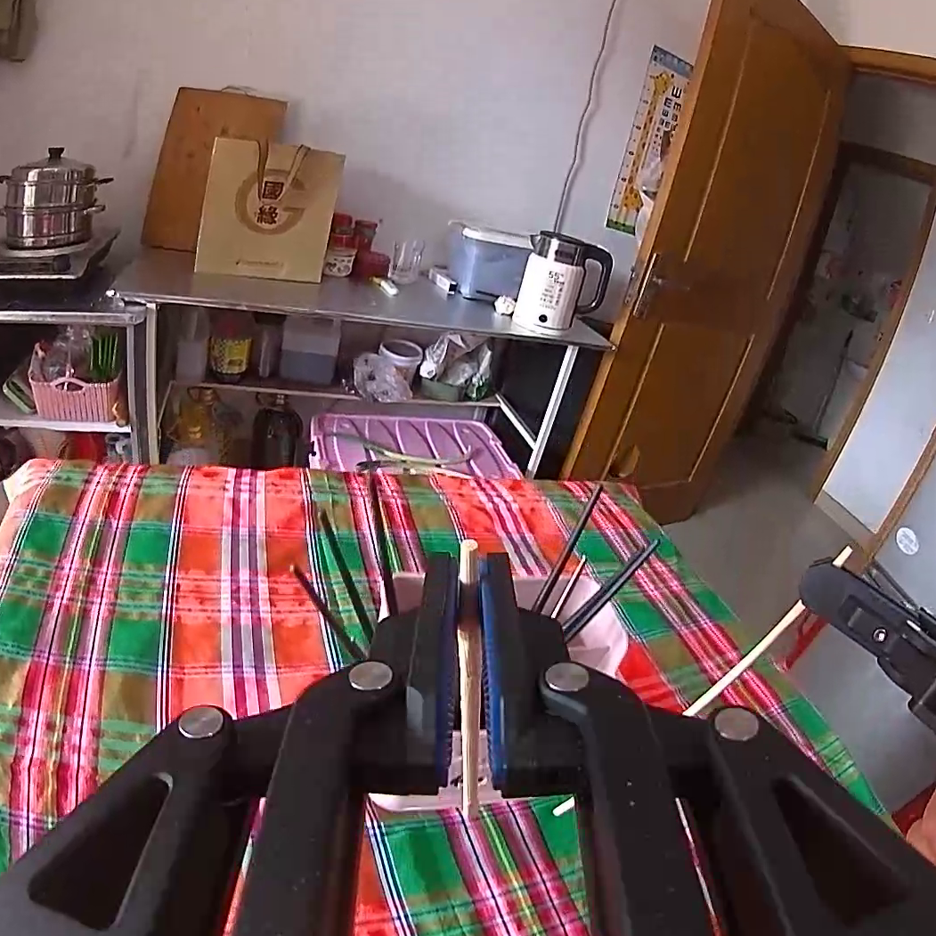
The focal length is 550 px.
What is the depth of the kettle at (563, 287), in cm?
134.0
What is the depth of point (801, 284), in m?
2.95
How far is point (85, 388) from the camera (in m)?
0.95
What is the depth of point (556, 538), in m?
0.63
